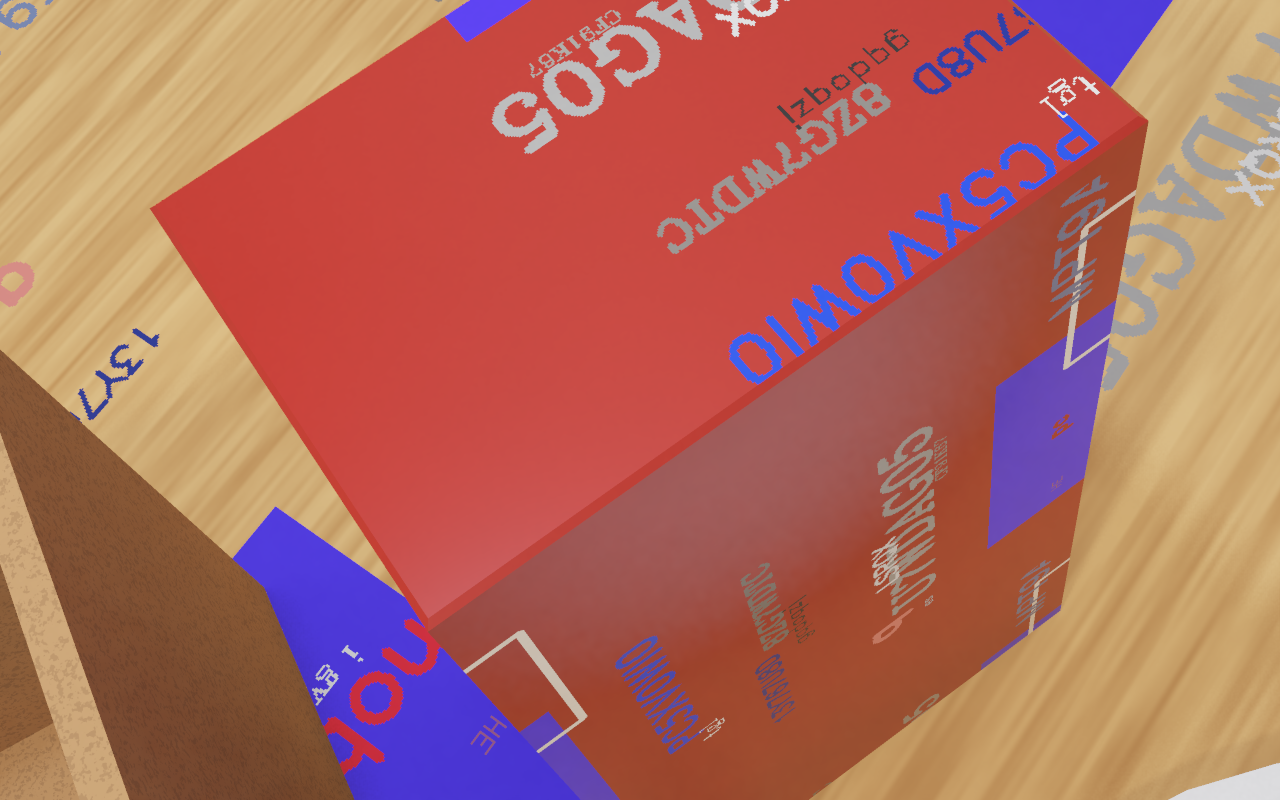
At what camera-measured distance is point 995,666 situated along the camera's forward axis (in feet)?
1.015

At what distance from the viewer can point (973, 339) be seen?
0.187 m

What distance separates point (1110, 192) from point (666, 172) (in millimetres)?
49

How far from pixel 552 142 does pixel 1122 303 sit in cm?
19.2

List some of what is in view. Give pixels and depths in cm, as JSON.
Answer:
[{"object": "box", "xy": [695, 357], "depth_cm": 16.7}]

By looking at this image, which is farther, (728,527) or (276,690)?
(276,690)

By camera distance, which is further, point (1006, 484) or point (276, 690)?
point (276, 690)

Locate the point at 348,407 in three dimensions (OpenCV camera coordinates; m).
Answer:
(-0.031, 0.001, 0.171)

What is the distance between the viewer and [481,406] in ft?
0.553

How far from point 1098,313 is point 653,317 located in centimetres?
6.6

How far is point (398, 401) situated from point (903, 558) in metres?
0.090

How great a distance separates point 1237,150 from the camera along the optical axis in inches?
13.76

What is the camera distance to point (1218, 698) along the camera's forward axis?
300mm

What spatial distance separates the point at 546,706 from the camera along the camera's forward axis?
0.192 meters

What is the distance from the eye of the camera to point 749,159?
17.6 centimetres

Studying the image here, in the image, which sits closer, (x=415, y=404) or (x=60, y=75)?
(x=415, y=404)

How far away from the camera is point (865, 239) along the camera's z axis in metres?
0.169

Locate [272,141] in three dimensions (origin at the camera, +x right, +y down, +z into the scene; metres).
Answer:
(-0.043, -0.030, 0.189)
